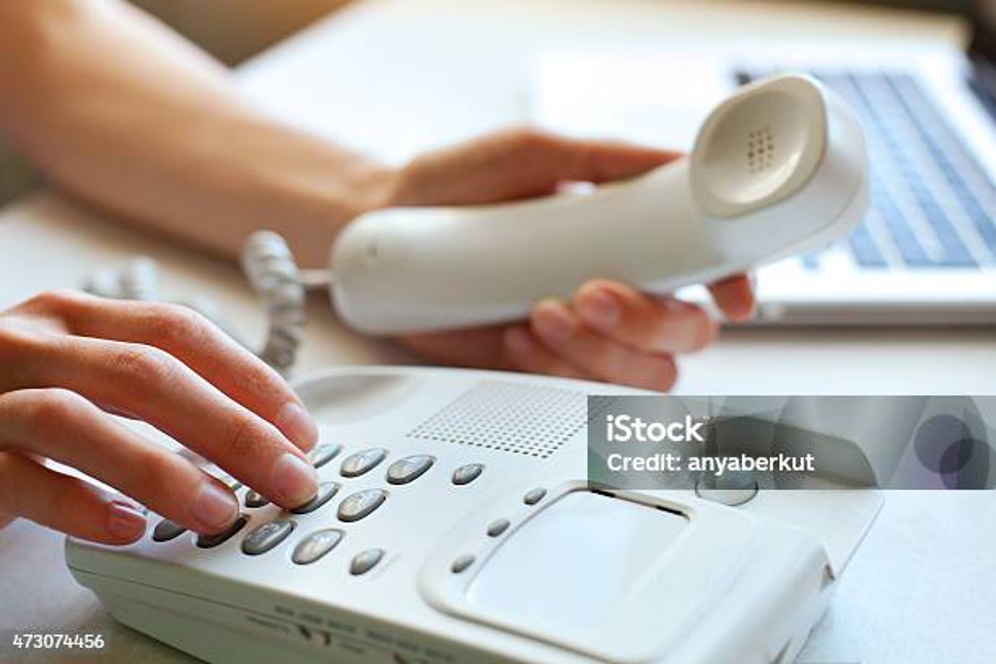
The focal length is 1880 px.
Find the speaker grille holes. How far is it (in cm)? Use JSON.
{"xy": [508, 419], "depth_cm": 53.8}
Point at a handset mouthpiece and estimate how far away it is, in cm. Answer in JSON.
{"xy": [759, 145], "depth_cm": 57.6}
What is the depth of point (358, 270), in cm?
65.1
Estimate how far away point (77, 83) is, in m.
0.786
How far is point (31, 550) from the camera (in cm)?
55.9
